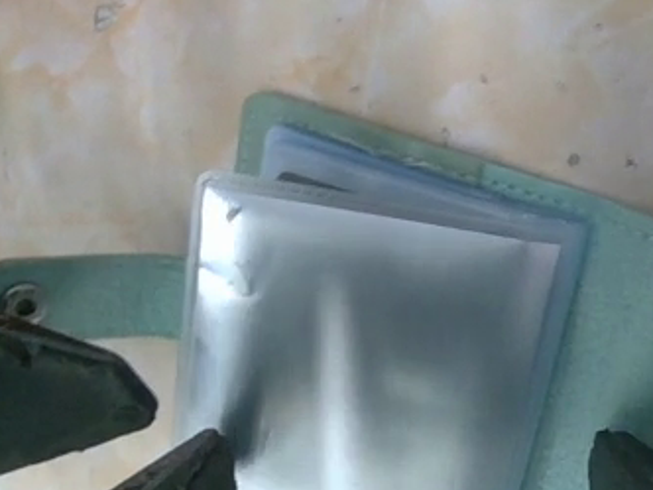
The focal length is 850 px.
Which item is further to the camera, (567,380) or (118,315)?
(118,315)

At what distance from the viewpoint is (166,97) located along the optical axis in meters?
0.206

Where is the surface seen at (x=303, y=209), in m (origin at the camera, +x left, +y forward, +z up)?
(0.003, 0.148, 0.006)

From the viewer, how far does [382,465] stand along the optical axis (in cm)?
15.6

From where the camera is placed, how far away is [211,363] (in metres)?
0.158

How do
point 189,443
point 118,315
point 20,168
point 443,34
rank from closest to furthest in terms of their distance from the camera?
point 189,443, point 443,34, point 118,315, point 20,168

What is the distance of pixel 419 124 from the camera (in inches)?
6.48

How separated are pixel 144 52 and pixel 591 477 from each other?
0.457ft

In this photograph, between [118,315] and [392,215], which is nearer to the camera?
[392,215]

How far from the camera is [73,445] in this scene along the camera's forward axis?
149 mm

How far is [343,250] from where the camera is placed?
0.148 meters

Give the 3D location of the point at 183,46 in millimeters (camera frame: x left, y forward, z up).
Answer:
(31, 201, 44)

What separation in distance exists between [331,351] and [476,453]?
1.30 inches

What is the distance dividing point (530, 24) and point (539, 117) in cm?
1.6

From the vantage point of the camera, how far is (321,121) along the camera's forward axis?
0.588 feet

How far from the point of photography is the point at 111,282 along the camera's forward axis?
0.216 meters

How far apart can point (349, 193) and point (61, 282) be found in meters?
0.099

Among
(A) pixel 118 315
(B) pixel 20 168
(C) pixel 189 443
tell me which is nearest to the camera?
(C) pixel 189 443

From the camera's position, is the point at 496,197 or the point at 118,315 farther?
the point at 118,315

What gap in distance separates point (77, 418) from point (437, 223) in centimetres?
6.8

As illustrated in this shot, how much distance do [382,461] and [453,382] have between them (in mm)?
21

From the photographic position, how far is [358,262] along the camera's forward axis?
148 millimetres

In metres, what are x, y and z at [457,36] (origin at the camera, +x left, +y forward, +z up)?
(-0.024, 0.158, 0.038)
